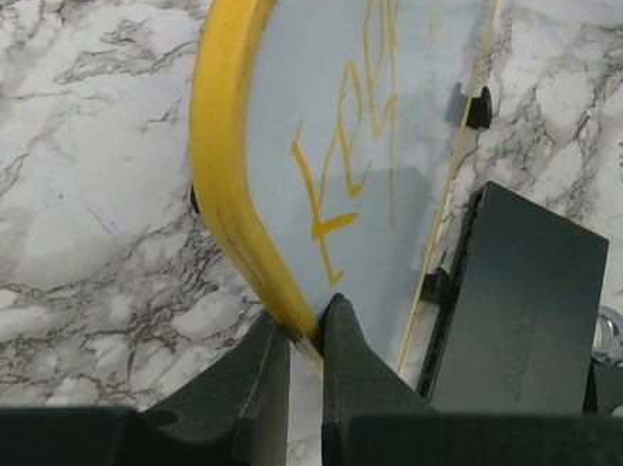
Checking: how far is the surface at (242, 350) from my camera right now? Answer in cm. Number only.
10.6

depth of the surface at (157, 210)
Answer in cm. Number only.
33.4

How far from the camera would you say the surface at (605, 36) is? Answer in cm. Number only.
48.4

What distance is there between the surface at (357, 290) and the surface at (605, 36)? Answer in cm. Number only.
44.2

